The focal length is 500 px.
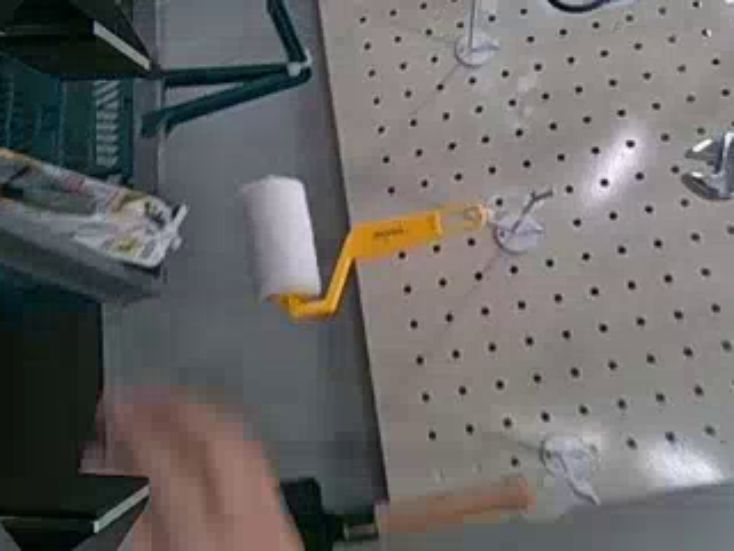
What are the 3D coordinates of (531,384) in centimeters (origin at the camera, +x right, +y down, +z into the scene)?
(12.7, 8.4, 37.4)

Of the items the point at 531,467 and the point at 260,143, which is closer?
the point at 531,467

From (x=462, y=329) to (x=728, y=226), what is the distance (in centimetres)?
22.7

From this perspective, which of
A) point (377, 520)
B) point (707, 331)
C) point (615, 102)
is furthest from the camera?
point (615, 102)

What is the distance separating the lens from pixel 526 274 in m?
0.392

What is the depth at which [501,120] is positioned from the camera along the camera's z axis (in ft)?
1.383

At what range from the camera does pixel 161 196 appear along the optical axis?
0.347 metres

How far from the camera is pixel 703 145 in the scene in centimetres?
30.3

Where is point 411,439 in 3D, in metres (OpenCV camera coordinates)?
(0.035, 0.127, 0.382)

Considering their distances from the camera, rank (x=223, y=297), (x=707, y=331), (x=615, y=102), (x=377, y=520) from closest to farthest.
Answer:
(x=377, y=520)
(x=707, y=331)
(x=615, y=102)
(x=223, y=297)

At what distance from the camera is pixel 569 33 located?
1.403 feet

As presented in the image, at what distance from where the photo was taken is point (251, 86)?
0.356 metres

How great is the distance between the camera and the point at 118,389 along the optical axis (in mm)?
473

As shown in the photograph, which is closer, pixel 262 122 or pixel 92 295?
pixel 92 295

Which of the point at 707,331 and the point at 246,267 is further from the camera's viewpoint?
the point at 246,267

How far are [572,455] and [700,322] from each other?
5.62 inches

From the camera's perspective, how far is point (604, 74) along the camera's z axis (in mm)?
414

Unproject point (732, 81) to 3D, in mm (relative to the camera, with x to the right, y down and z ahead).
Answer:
(308, -164, 394)

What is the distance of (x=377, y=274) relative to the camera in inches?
16.28

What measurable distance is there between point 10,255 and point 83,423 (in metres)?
0.269

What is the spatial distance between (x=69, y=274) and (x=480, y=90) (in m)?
0.343

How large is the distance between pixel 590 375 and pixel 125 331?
0.416 metres

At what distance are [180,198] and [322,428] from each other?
0.860 feet
